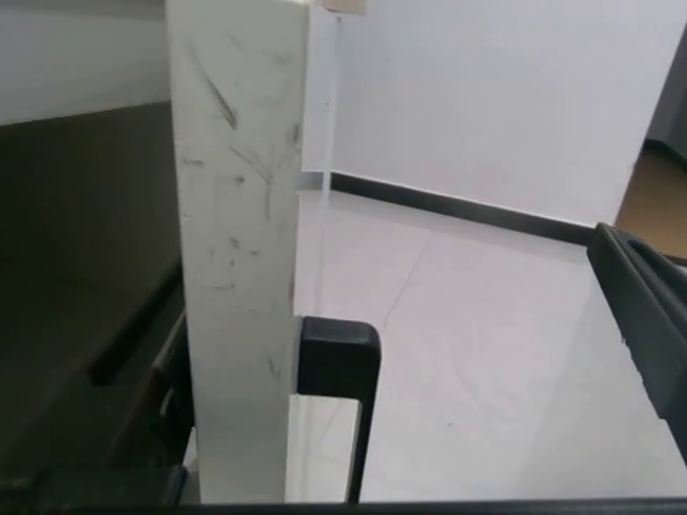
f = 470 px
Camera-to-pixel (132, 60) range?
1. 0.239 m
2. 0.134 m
1
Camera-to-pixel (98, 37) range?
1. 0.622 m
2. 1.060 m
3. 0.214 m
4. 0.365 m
3
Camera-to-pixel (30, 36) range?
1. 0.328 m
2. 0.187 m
2
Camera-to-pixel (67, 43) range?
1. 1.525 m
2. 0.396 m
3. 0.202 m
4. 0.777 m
3
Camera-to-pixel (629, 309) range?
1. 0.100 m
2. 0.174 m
1
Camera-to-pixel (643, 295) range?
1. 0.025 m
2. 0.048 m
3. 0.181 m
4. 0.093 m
4
